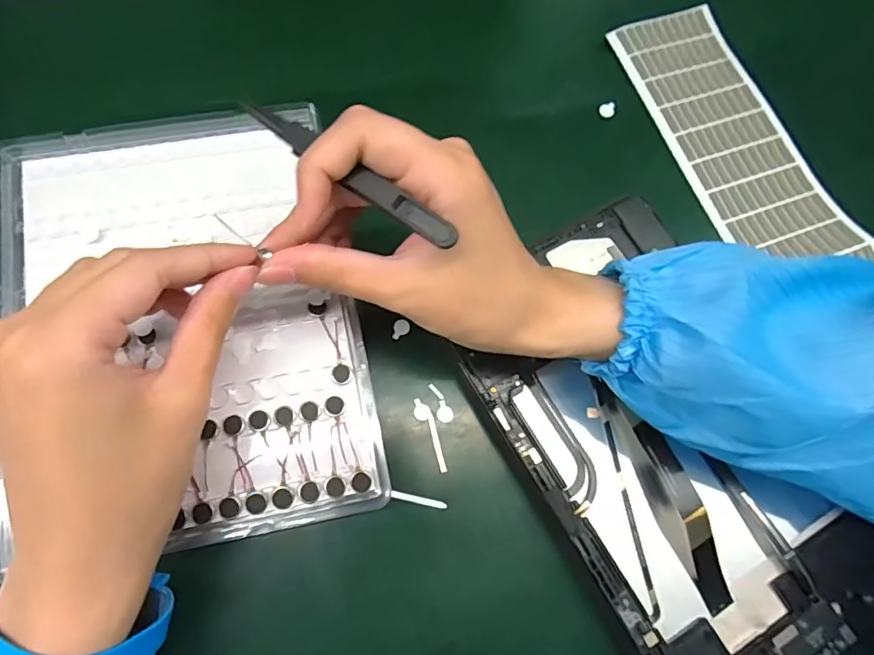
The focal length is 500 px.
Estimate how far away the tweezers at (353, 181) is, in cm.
19.7
